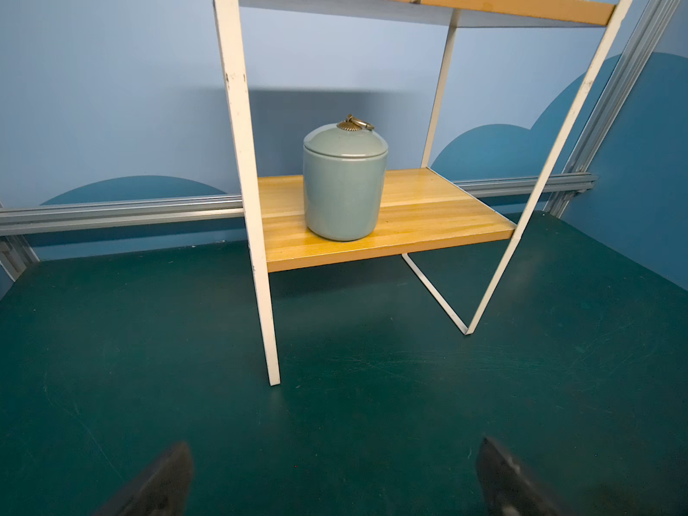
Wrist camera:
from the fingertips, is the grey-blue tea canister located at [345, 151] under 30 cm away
Yes.

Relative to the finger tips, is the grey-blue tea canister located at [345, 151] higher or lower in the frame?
Higher.

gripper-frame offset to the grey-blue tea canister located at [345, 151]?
0.9 cm right; 7.1 cm up; 17.6 cm forward.

